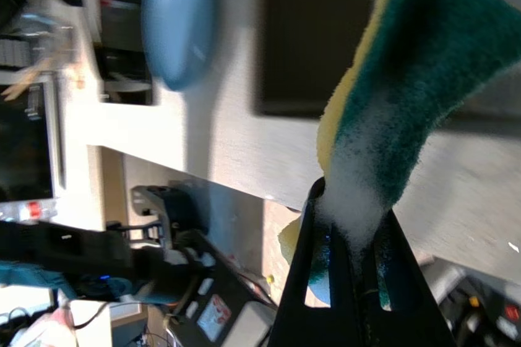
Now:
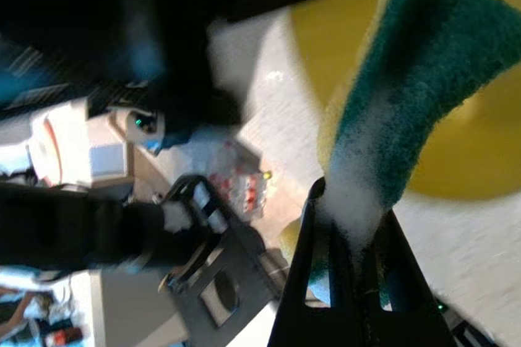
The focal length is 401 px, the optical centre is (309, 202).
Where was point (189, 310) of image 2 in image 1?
[187, 337]
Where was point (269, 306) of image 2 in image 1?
[248, 306]
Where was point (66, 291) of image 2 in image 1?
out of view
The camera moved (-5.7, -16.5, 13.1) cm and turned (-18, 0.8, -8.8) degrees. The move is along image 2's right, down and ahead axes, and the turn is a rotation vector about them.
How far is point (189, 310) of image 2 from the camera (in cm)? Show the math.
Match in image 1: (187, 337)
Lens distortion: small
Without the rotation = (187, 337) rotated by (18, -0.8, 8.8) degrees = (178, 188)
Parallax in y = 188 - 310 = -122 px
Pixels from centre = 188 - 202 = -14 px
Depth = (focal length * move down - pixels from centre * move ahead) / parallax = (401 * (-16.5) - (-14) * 13.1) / (-122) = (-6616.5 - (-183.4)) / (-122) = -6433.1 / (-122) = 52.7 cm
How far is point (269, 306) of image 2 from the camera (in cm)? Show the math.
Match in image 1: (248, 306)
Lens distortion: small
Without the rotation = (248, 306) rotated by (18, -0.8, 8.8) degrees = (239, 168)
Parallax in y = 168 - 306 = -138 px
Pixels from centre = 168 - 202 = -34 px
Depth = (focal length * move down - pixels from centre * move ahead) / parallax = (401 * (-16.5) - (-34) * 13.1) / (-138) = (-6616.5 - (-445.4)) / (-138) = -6171.1 / (-138) = 44.7 cm
